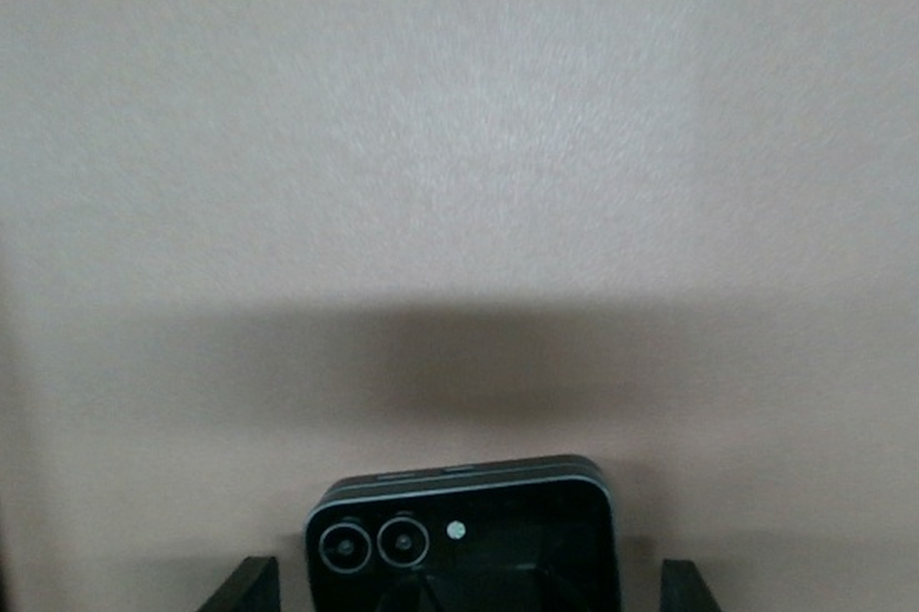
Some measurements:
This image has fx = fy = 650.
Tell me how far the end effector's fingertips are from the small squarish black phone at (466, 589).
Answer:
The fingertips are 2 centimetres from the small squarish black phone at (466, 589).
